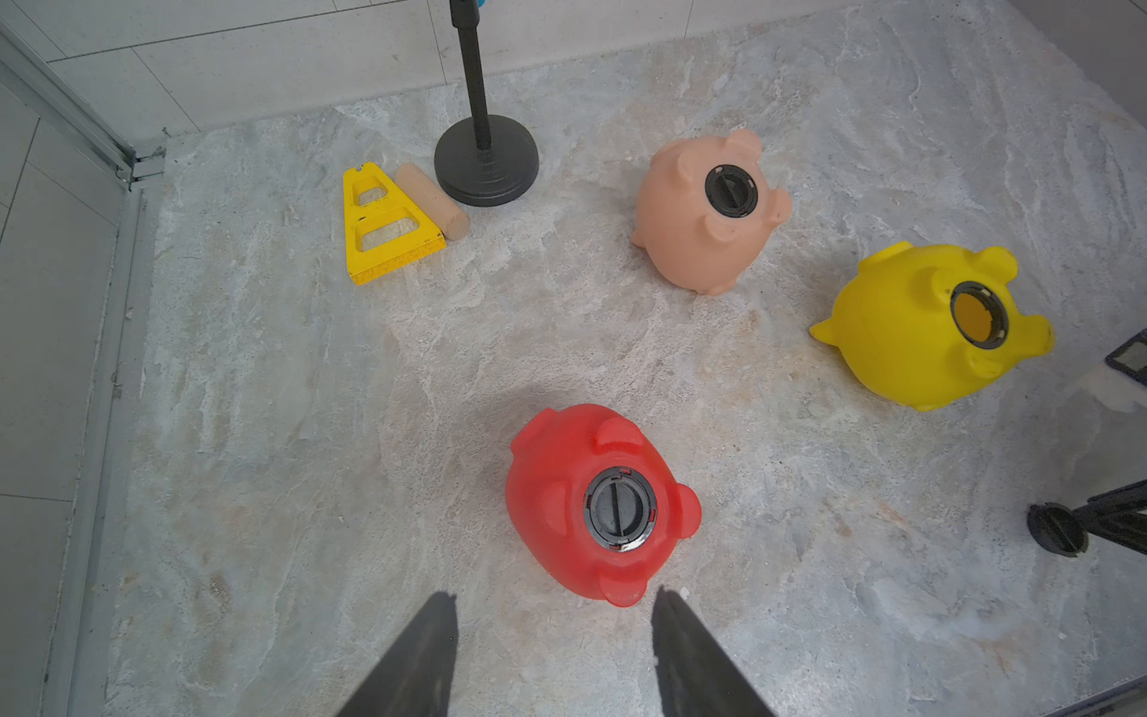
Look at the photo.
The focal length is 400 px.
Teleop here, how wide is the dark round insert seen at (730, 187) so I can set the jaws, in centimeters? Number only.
4.0

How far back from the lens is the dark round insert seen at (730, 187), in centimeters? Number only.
31.3

